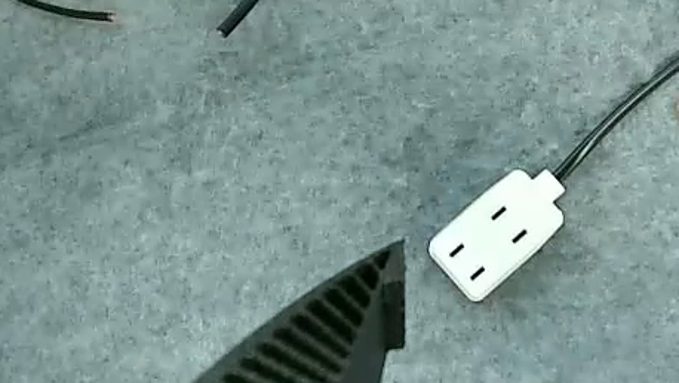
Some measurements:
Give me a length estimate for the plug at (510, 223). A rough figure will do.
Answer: 2 in
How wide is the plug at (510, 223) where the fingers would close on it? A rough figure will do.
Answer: 1 in
